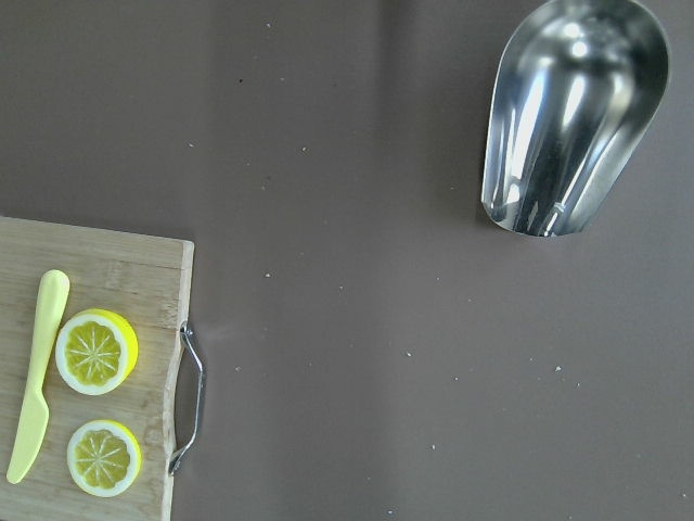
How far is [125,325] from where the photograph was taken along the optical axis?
36.2 centimetres

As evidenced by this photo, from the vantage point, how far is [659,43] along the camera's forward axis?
284mm

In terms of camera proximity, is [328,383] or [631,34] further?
[328,383]

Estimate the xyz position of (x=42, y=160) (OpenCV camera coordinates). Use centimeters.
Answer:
(-23.7, -7.7, 38.8)

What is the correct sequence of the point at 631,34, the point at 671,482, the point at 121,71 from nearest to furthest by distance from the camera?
1. the point at 631,34
2. the point at 671,482
3. the point at 121,71

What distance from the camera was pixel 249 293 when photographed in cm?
37.2

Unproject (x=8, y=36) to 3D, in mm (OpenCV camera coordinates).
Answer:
(-264, -173, 386)

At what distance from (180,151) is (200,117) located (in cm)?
2.9

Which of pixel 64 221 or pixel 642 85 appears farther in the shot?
pixel 64 221

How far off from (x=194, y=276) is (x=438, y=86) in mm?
224

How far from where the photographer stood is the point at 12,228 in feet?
1.240

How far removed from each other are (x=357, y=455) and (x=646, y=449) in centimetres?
19.9

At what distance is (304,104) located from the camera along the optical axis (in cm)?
35.9

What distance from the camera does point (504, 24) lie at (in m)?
0.338

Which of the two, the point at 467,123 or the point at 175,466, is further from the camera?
the point at 175,466

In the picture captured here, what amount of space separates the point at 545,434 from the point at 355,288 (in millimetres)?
168

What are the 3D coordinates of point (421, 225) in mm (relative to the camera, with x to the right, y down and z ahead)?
(51, -24, 353)

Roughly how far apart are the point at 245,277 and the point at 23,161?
0.200 m

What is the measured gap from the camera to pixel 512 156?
31.9 cm

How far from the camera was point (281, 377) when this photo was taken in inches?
14.67

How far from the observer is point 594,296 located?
0.340 metres

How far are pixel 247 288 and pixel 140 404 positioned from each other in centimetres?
11.6

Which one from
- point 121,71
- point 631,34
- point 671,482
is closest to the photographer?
point 631,34
